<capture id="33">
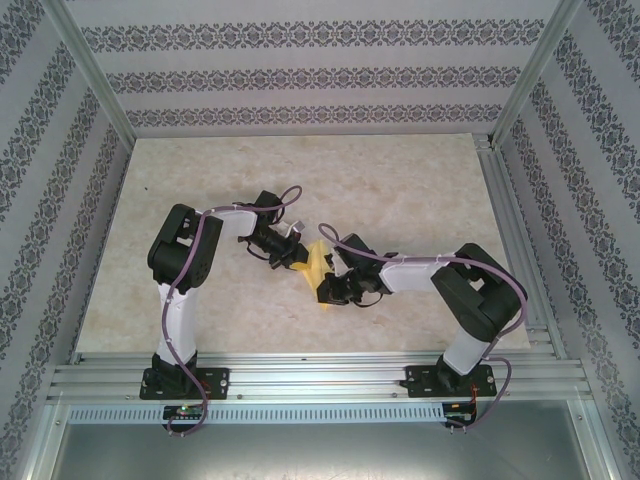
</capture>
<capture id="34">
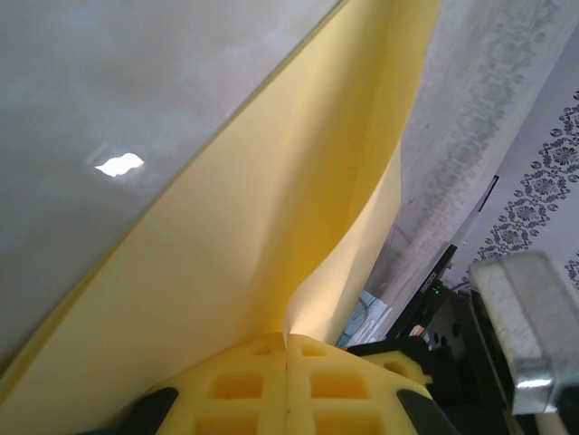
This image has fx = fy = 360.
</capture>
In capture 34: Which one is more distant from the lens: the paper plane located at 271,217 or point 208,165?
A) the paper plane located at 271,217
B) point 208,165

A

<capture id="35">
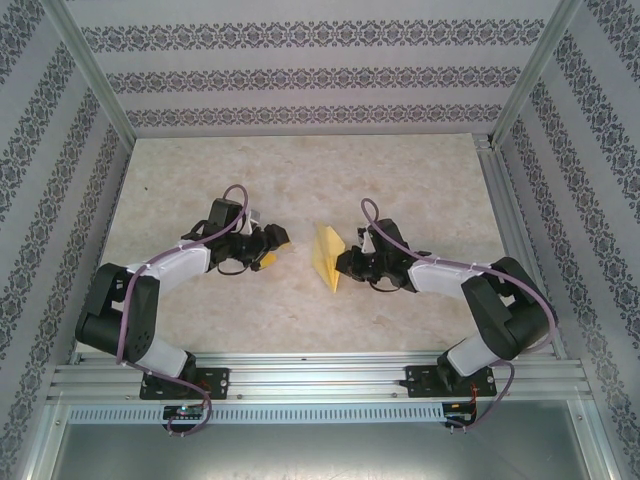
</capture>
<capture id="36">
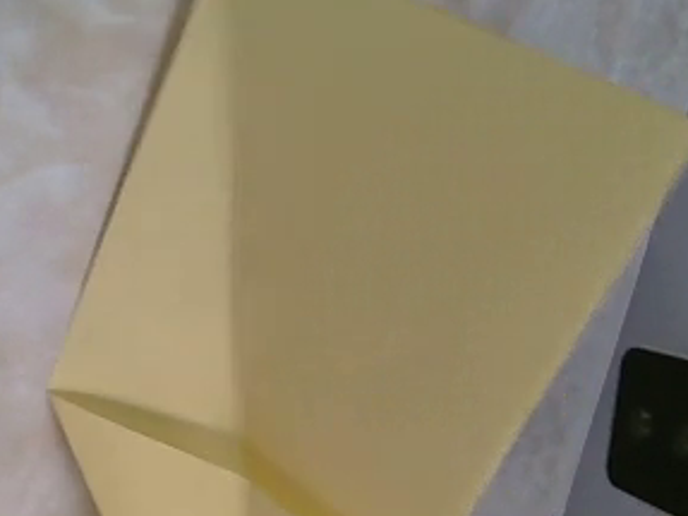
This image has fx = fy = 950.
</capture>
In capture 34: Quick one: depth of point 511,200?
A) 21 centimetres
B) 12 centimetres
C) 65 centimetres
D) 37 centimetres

C

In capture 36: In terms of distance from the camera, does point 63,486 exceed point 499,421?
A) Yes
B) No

A

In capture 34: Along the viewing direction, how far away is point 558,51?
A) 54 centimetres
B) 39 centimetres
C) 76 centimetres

B

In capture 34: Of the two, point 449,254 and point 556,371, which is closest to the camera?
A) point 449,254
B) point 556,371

B

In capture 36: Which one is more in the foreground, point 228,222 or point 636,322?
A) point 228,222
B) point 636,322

A

